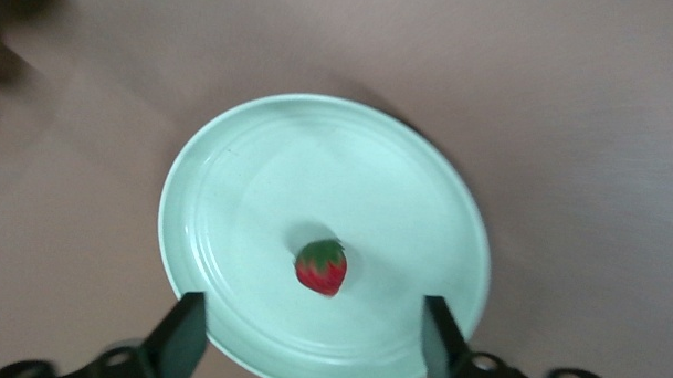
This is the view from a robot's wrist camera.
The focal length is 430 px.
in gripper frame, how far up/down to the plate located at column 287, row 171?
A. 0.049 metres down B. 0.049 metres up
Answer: B
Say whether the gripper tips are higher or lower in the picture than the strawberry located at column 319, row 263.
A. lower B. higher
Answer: A
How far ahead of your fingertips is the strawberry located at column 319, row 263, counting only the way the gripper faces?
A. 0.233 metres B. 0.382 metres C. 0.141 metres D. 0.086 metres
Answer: D
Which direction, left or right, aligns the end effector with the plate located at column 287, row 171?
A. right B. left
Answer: B
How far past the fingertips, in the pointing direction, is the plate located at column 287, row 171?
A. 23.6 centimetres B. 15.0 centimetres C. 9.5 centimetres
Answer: C
